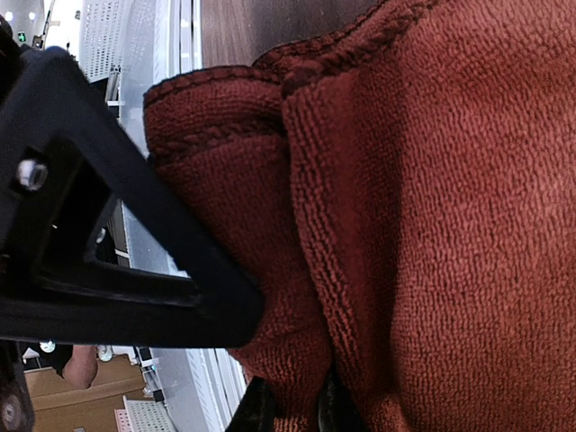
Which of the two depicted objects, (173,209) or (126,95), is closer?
(173,209)

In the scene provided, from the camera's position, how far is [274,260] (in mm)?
71

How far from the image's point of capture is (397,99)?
0.063 metres

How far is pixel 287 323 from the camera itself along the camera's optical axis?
0.071 m

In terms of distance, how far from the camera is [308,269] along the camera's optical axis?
0.072m

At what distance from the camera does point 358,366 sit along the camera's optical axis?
0.232 ft

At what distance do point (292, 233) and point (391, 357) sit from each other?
4.2cm

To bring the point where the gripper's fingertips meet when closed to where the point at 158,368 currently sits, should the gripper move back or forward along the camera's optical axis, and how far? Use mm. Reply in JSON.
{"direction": "forward", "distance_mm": 438}

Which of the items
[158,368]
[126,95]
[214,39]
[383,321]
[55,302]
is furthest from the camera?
[158,368]

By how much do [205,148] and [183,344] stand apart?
1.90 inches

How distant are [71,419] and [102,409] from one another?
296mm

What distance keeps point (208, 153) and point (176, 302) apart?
0.036 meters

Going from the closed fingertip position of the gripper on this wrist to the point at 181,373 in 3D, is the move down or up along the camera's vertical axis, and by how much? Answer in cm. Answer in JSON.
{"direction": "down", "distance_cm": 15.1}

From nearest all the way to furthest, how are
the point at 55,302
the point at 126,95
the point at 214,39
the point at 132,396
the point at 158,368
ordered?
the point at 55,302 < the point at 214,39 < the point at 126,95 < the point at 158,368 < the point at 132,396

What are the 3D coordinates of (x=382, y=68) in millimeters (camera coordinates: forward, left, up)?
(64, -21, 34)

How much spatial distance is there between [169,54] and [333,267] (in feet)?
0.841

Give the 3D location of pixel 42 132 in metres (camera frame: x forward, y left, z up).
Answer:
(0.047, 0.052, 0.017)

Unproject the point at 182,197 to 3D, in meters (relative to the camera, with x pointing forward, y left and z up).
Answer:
(0.067, 0.025, 0.004)

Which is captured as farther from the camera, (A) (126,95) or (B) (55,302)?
(A) (126,95)

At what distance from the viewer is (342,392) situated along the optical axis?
6.8 centimetres

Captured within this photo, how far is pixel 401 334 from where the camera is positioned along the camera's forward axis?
6.7 cm

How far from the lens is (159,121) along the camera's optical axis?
63mm

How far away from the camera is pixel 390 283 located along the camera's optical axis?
7.1cm

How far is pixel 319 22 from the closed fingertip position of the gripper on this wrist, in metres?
0.122

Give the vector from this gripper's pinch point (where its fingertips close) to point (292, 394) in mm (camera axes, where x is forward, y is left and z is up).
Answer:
(-21, 2, 7)
